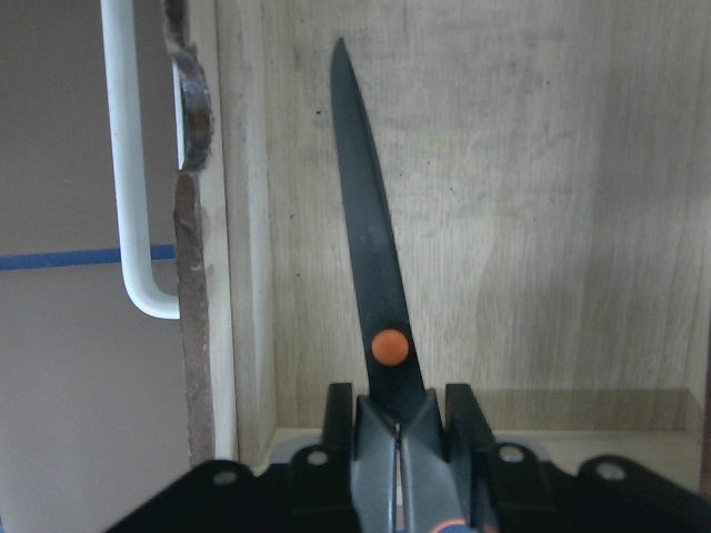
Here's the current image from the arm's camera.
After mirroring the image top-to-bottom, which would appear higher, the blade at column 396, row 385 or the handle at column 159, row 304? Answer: the blade
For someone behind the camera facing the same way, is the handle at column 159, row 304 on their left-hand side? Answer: yes
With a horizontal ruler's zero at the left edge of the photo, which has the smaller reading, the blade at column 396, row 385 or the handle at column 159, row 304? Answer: the handle
